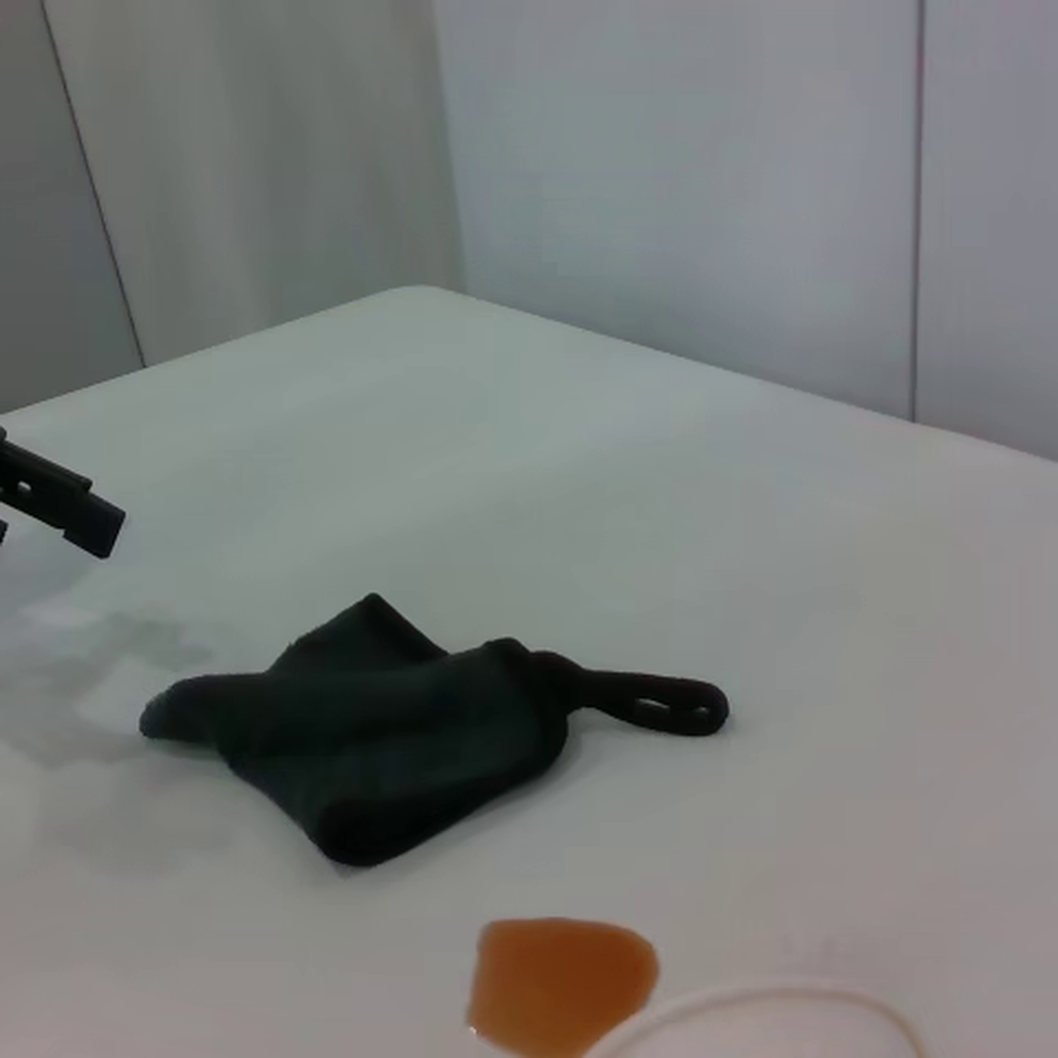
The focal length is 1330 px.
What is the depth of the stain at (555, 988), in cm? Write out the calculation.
Real span ≈ 4.4 cm
Edge pixels: (472, 988), (653, 988)
Span in the image = 653 - 472 = 181 px
Distance from the camera = focal length × real span / span in the image = 1330 × 4.4 / 181 = 32.3 cm
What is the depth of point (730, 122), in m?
0.656
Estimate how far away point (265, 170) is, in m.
1.317
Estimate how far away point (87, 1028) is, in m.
0.343
